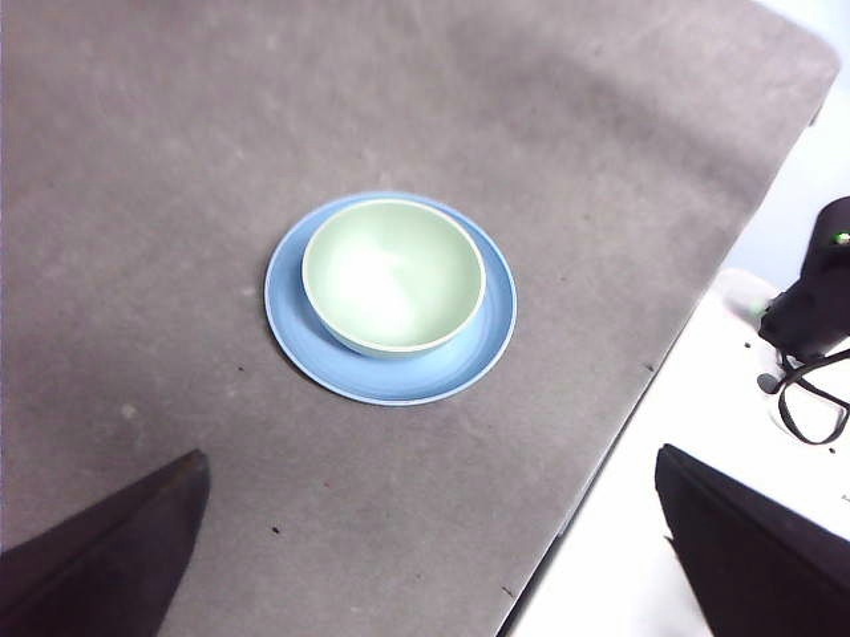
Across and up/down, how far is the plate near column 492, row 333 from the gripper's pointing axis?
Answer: It's 4.5cm right and 11.1cm down in the gripper's frame.
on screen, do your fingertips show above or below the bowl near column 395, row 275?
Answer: In the frame, the fingertips are below the bowl near column 395, row 275.
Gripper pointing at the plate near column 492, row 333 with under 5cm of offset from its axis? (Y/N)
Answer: N
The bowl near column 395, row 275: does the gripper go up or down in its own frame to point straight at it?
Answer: In the tool frame, pointing straight at the bowl near column 395, row 275 requires the gripper to move down.
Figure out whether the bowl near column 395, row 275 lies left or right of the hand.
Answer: Left.
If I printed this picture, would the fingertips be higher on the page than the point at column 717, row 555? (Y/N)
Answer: Y.
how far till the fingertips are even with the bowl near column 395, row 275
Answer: Around 38.0cm forward.
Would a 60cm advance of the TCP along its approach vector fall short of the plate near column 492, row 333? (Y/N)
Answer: N
